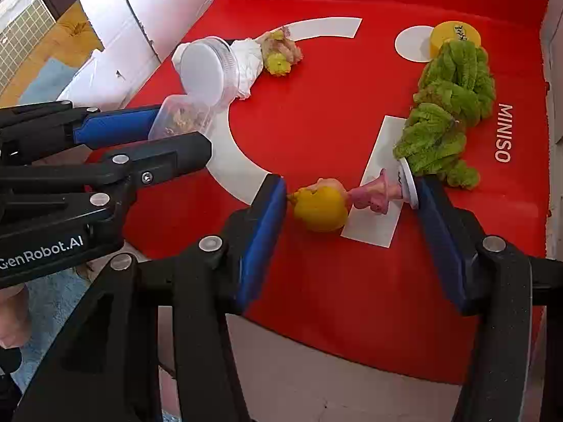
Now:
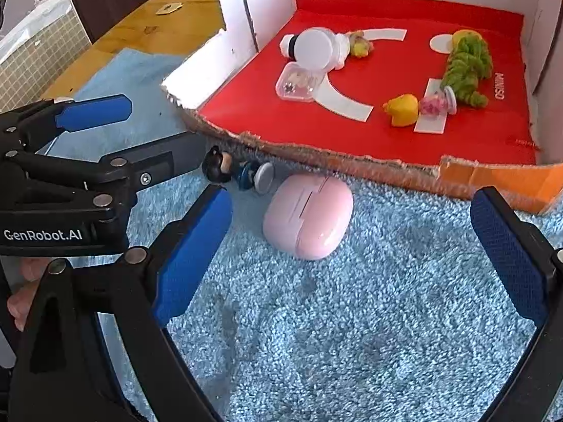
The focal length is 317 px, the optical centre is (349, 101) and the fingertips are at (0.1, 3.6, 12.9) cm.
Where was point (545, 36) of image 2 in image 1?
out of view
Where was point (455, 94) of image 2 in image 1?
[416, 174]
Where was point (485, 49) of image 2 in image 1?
[484, 68]
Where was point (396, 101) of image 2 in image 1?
[307, 195]
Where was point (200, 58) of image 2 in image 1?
[71, 95]
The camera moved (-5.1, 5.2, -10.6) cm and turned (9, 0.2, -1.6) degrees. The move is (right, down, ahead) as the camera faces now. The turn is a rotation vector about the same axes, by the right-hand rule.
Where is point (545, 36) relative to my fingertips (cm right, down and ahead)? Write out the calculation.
Same point in image 1: out of view, so can't triangulate
Estimated depth ≈ 22.6 cm
Right of the camera ≈ 16.5 cm
Down from the camera ≈ -5.4 cm
Offset = (right, down, depth) - fingertips = (16.5, -5.4, 22.6) - (0.1, 3.6, 12.9) = (16.4, -9.0, 9.7) cm
Would the fingertips close on that exact spot? no
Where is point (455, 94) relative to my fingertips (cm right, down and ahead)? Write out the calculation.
Same point in image 1: (416, 174)
Lens distortion: small
With the camera's turn undone = (416, 174) rotated by (-9, -0.2, 1.6) degrees = (415, 231)
Shift in y = 231 - 94 = 137 px
Pixels from centre = 231 - 101 = 130 px
Depth = (focal length · move down - pixels from centre · move ahead) / shift = (317 · 5.2 - 130 · (-10.6)) / 137 = (1648.4 - (-1378)) / 137 = 3026.4 / 137 = 22.1 cm
Right of the camera ≈ 7.7 cm
Down from the camera ≈ -0.5 cm
Offset = (right, down, depth) - fingertips = (7.7, -0.5, 22.1) - (0.1, 3.6, 12.9) = (7.6, -4.1, 9.2) cm
Would the fingertips close on that exact spot? no
